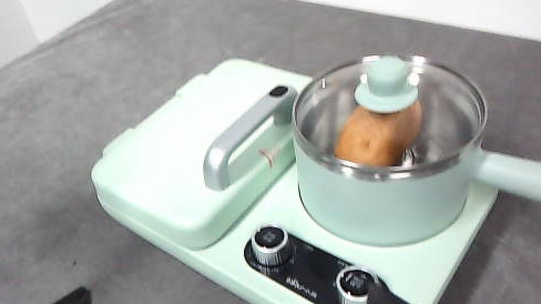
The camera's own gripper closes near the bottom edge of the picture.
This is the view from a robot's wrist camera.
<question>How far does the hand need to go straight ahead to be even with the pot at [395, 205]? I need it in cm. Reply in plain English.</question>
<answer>The forward distance from the fingertips along the approach axis to the pot at [395, 205] is 25.9 cm.</answer>
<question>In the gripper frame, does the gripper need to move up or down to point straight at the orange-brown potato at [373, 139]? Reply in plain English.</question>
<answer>For pointing at the orange-brown potato at [373, 139], the required vertical shift in the end effector's frame is down.</answer>
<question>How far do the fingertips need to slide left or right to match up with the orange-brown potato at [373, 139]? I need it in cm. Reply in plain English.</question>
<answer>The side-to-side move that centers the gripper on the orange-brown potato at [373, 139] is 12.2 cm right.</answer>
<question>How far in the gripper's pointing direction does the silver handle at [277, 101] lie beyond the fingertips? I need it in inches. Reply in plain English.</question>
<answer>Counting only the direction the gripper points, the silver handle at [277, 101] is ahead of the jaw tips by 15.0 in.</answer>
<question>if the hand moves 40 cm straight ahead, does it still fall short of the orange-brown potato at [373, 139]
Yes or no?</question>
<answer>no</answer>
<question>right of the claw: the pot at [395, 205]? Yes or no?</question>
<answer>yes</answer>
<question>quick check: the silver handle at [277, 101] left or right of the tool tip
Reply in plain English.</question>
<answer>To grasp the silver handle at [277, 101], the jaws have to slide right.</answer>
